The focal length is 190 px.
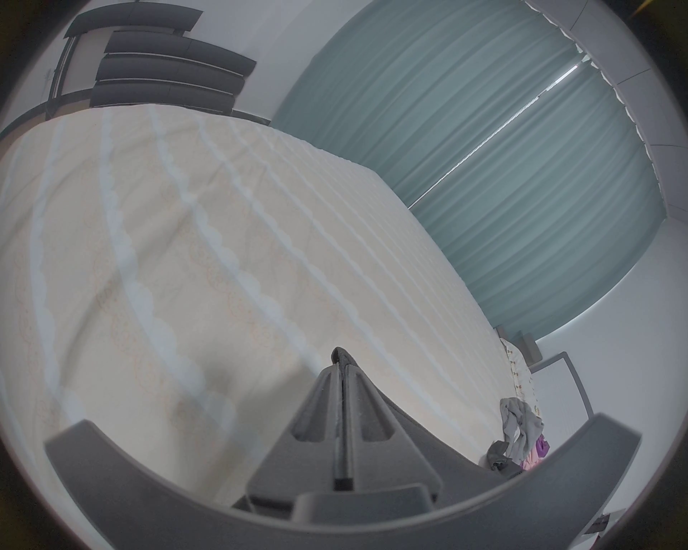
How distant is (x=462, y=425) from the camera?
23.2 cm

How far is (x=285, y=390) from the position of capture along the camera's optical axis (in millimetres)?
121

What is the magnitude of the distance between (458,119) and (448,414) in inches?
64.66

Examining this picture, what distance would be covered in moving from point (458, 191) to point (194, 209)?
1488 millimetres

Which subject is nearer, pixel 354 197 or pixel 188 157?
pixel 188 157

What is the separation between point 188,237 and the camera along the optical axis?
5.10 inches

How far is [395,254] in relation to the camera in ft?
1.408

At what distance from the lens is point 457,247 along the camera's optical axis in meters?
1.276

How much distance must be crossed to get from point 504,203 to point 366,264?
1410 millimetres

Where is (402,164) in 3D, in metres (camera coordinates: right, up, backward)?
(0.445, 0.829, -1.240)

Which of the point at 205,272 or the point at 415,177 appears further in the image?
the point at 415,177

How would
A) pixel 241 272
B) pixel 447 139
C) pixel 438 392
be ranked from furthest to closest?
pixel 447 139
pixel 438 392
pixel 241 272

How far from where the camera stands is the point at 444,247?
1.316 metres

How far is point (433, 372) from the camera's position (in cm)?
26.3

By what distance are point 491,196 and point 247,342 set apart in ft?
5.166

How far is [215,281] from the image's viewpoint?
13.0 centimetres

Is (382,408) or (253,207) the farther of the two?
(253,207)

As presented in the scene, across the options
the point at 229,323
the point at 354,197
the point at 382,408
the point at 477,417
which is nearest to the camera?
the point at 382,408

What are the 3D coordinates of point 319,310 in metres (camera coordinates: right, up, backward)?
(-0.024, -0.037, -0.187)

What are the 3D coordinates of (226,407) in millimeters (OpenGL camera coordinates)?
(-73, -83, -89)

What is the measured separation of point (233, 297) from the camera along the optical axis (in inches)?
5.29

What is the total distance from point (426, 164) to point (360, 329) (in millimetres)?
1419

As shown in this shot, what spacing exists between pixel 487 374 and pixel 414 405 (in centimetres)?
48.9
